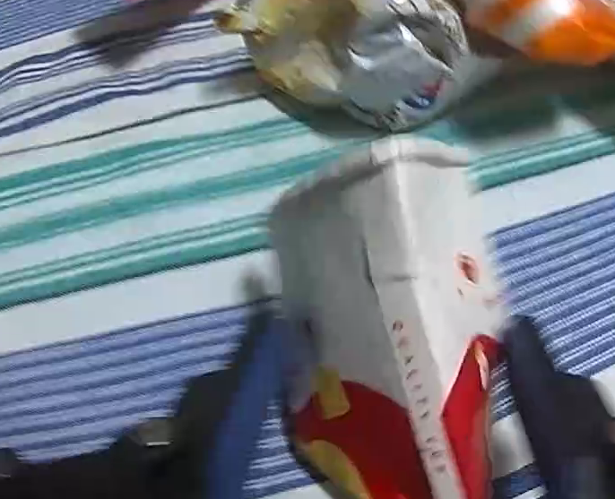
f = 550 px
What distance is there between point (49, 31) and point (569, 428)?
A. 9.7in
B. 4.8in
A
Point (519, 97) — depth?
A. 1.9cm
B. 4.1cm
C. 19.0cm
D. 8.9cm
C
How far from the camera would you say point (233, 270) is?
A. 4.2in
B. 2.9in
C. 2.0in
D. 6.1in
D
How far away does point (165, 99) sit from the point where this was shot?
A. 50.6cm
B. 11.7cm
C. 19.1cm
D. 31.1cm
C
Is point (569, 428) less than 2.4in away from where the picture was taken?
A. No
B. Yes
A
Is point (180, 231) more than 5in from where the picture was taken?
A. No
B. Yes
B
